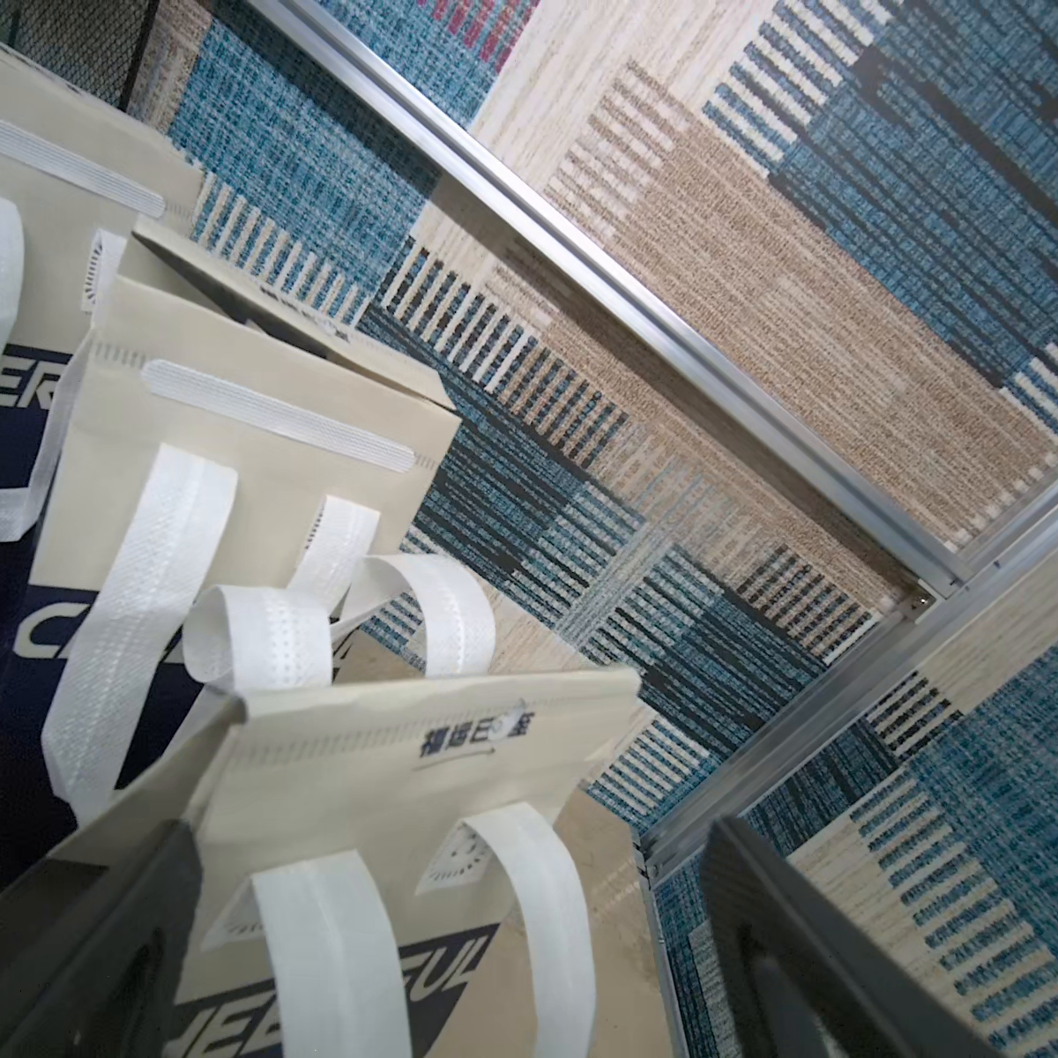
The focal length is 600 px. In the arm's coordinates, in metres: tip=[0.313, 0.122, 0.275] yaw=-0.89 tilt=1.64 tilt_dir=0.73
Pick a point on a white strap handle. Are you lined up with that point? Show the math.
White strap handle: pixel (321, 905)
Where the gripper would land, going straight down: (297, 1037)
Offset right in the image ≈ -0.003 m
Offset up in the image ≈ 0.020 m
Image right, in the arm's axes = (cos(yaw), sin(yaw)) = (cos(-0.89), sin(-0.89)) = (0.629, -0.777)
Image up, in the arm's axes = (-sin(yaw), cos(yaw)) = (0.777, 0.629)
Move = offset right · image right + offset up · image up = -0.003 · (0.629, -0.777) + 0.020 · (0.777, 0.629) = (0.014, 0.015) m
Goal = tip + move = (0.313, 0.122) + (0.014, 0.015) = (0.327, 0.137) m
Distance to move = √(0.014² + 0.015²) = 0.021 m
Lined up (within 0.02 m)? 0.021 ≥ 0.02, so no
